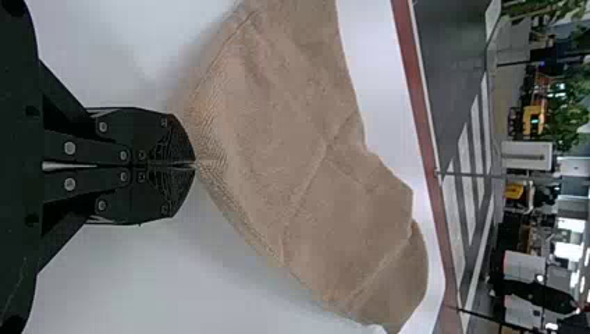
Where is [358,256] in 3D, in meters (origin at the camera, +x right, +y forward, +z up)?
(0.087, 0.415, -0.125)

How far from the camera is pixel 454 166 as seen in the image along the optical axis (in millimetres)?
4171

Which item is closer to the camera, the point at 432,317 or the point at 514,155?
the point at 432,317

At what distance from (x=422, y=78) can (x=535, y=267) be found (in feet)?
20.036

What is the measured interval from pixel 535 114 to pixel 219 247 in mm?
9485

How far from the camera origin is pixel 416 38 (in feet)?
9.363

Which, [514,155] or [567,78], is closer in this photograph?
[514,155]

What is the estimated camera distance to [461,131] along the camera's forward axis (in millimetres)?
4402

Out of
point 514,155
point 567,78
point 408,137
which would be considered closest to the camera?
point 408,137

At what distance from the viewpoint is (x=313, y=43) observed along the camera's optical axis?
0.356 meters

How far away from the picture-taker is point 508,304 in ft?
22.057

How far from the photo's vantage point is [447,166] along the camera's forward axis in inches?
154.24

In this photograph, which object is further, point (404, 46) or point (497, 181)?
point (497, 181)

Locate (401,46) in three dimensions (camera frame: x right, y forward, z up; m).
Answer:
(0.912, 2.572, 1.022)

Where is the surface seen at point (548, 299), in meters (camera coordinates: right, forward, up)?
(5.326, 6.265, -2.818)

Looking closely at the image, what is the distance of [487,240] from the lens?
6736mm

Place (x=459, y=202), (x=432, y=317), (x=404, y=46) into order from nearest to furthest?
(x=432, y=317)
(x=404, y=46)
(x=459, y=202)

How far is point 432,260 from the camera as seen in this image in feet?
2.583

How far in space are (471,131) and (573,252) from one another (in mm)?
6855

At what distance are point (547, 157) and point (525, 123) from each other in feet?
5.914

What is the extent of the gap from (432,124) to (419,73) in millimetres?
671

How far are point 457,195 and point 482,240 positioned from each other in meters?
2.571

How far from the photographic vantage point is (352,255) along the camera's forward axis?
1.350 ft
